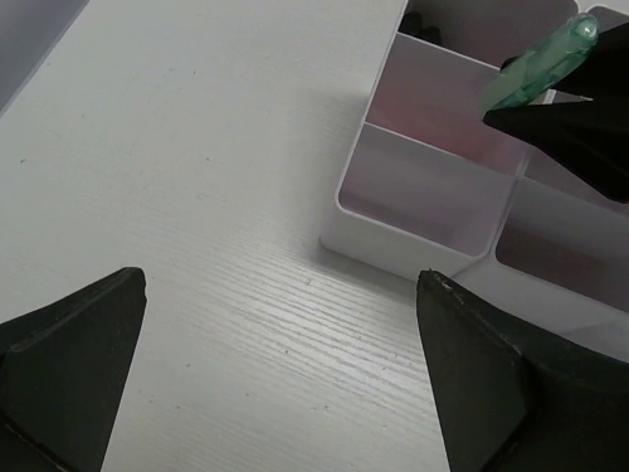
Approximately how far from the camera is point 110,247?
332 mm

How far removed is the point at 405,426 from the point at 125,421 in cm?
17.4

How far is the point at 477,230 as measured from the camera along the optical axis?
11.99 inches

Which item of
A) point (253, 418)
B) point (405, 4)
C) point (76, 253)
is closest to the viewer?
point (405, 4)

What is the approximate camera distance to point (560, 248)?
0.338 meters

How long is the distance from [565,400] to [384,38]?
1.341 ft

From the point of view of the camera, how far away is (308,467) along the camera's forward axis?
0.301 m

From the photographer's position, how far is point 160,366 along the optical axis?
12.21 inches

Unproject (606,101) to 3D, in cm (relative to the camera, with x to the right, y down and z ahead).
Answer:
(12.4, -5.7, 21.1)

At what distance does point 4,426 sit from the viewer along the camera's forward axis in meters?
0.079

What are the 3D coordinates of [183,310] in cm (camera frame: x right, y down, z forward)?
(-8.7, 4.9, 32.4)

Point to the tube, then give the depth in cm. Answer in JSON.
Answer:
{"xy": [544, 62], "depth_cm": 21.6}

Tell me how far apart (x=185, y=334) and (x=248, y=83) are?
0.665 feet

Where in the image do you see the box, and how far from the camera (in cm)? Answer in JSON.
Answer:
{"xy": [419, 188], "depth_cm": 32.4}

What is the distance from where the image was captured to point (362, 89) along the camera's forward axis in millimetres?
405

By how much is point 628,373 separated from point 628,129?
0.161m

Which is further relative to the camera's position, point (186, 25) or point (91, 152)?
point (186, 25)

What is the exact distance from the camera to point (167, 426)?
0.981 ft
